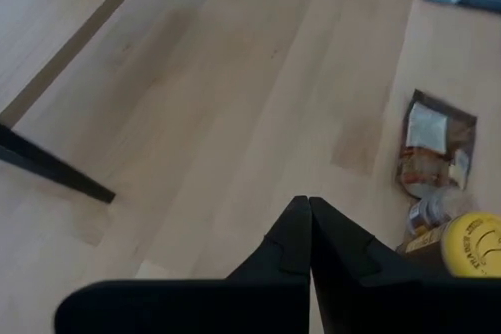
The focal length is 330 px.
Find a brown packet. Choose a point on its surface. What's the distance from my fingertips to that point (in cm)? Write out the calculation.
Where the fingertips would meet: pixel (311, 213), depth ~ 11.0 cm
Brown packet: pixel (440, 127), depth ~ 34.3 cm
Ahead = object depth - fingertip depth = 34.3 - 11.0 = 23.3 cm
Right of the fingertips ~ 15.9 cm
Down from the fingertips ~ -5.1 cm
Straight-line distance = sqrt(ahead**2 + right**2 + down**2) = sqrt(23.3**2 + 15.9**2 + (-5.1)**2) = 28.7 cm
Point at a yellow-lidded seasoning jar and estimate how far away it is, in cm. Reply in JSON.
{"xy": [475, 247], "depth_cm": 19.1}
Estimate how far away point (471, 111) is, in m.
0.369
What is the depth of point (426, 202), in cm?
28.1
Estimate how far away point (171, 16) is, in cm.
40.6
